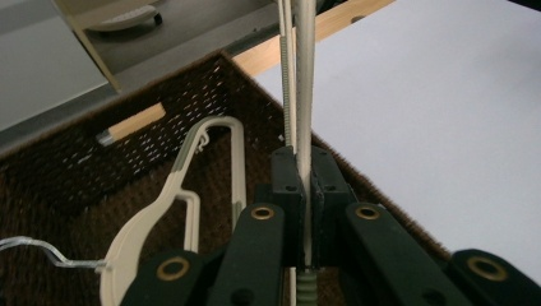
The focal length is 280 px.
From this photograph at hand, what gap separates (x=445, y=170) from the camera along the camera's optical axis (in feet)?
1.166

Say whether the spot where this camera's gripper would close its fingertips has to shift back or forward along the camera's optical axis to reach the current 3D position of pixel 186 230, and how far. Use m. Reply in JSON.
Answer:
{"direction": "forward", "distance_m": 0.181}

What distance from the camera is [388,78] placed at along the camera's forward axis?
1.510ft

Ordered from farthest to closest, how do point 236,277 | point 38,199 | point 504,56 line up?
point 504,56, point 38,199, point 236,277

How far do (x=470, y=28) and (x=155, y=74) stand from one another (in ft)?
4.499

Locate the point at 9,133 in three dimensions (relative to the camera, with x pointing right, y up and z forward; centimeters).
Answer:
(-114.9, 8.8, 120.8)

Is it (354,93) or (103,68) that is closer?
(354,93)

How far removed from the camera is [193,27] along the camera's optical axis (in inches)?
66.70

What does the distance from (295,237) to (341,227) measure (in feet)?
0.046

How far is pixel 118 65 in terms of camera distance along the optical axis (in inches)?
59.80

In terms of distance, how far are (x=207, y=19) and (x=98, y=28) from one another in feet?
2.035

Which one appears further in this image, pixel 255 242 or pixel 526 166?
pixel 526 166

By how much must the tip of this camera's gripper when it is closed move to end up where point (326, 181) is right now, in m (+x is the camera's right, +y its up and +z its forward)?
(0.007, -0.001, -0.029)

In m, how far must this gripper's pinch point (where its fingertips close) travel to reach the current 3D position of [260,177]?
0.246

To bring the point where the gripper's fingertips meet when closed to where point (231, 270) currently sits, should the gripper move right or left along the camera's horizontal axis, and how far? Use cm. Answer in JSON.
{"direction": "left", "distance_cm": 1.7}

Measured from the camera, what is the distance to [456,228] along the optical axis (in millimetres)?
311

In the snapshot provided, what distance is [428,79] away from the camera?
453 mm

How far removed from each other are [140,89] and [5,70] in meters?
1.157

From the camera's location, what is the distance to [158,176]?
370mm

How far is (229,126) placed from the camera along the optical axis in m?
0.395

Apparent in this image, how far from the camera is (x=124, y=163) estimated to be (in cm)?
34.6

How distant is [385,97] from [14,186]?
47.7cm

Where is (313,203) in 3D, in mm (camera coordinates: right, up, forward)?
(13, -16, 87)

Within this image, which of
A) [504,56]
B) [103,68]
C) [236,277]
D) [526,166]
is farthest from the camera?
[103,68]

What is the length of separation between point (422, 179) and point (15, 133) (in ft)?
5.232

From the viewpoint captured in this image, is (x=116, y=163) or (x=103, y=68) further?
(x=103, y=68)

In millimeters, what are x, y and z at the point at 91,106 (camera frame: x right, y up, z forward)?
(-885, 230, 1354)
